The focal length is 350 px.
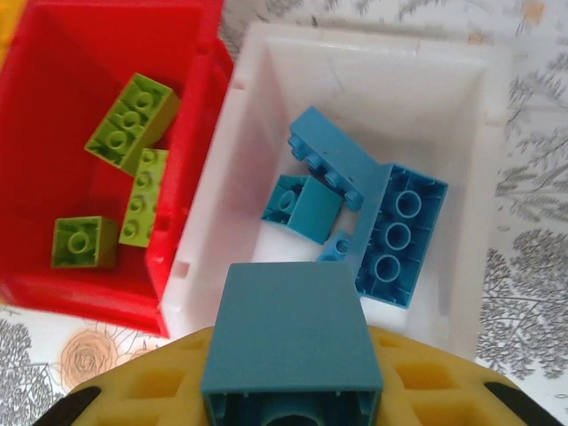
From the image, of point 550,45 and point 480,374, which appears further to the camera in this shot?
point 550,45

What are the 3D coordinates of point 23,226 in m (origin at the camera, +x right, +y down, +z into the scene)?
(-0.153, 0.008, 0.200)

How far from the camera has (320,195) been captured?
19.8 cm

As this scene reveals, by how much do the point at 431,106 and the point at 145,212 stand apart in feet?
0.58

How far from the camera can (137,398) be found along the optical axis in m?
0.06

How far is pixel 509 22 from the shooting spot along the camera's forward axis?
0.761ft

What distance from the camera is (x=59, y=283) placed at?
188 millimetres

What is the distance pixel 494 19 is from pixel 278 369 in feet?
0.91

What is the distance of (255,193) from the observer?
20.5 cm

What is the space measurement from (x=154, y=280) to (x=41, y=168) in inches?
4.77

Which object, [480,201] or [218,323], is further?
[480,201]

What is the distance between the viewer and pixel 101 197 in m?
0.24

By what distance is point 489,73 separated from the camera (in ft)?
0.48

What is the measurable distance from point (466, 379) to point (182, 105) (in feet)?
0.51

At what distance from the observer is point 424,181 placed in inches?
6.57

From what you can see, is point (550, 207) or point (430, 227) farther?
point (550, 207)

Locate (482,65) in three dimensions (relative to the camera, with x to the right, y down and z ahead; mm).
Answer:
(84, -64, 148)

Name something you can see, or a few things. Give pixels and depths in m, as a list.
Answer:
- white plastic bin [373, 49]: 0.157 m
- light-blue plastic brick [286, 325]: 0.071 m
